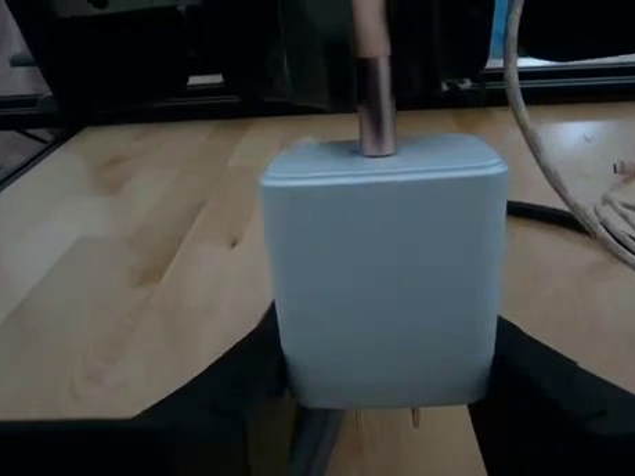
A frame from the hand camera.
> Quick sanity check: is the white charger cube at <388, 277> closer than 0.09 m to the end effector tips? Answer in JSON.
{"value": true}
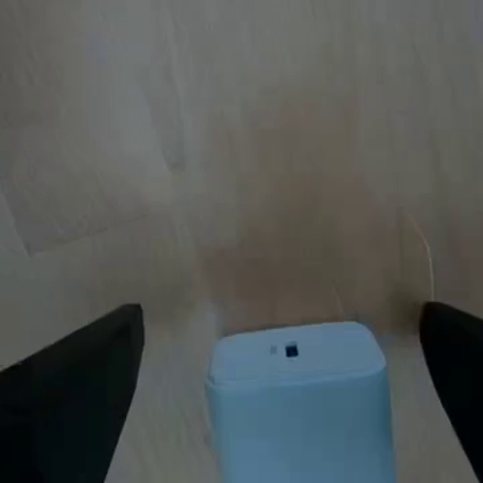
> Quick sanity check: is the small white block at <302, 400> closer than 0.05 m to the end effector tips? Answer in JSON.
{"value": true}
